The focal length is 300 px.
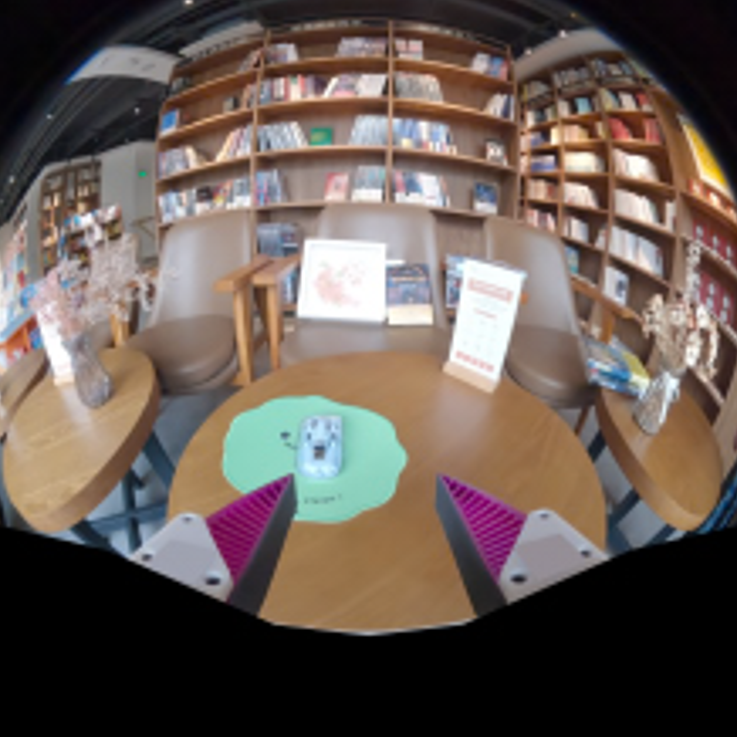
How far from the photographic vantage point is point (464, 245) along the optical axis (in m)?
2.042

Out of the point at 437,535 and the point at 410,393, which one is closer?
the point at 437,535

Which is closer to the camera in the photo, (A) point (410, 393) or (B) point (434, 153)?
(A) point (410, 393)

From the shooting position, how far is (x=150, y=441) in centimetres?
54.5

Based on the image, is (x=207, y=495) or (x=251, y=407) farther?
(x=251, y=407)

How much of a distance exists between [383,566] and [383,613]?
0.182ft

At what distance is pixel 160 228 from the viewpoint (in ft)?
5.631

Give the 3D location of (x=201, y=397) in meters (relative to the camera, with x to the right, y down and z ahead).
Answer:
(-0.848, 0.146, 1.326)

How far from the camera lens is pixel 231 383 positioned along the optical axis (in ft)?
3.029

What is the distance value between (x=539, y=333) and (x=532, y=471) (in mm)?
847

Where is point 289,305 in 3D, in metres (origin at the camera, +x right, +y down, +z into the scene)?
(-0.545, -0.429, 1.953)

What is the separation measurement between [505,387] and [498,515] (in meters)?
0.472

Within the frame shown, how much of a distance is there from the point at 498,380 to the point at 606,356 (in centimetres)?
35.5

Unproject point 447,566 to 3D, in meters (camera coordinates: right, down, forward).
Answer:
(0.082, 0.205, 0.248)

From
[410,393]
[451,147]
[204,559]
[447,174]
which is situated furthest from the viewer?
[447,174]

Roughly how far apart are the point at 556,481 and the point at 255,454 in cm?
41.9

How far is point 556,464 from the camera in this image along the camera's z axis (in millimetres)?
357

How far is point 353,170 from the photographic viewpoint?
5.865 ft

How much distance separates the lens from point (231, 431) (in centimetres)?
39.9

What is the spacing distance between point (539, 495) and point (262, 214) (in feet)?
7.385

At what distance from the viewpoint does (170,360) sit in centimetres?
74.6

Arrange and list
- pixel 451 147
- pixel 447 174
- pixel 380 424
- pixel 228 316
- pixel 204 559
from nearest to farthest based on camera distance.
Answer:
1. pixel 204 559
2. pixel 380 424
3. pixel 228 316
4. pixel 451 147
5. pixel 447 174

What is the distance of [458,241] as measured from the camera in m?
2.028
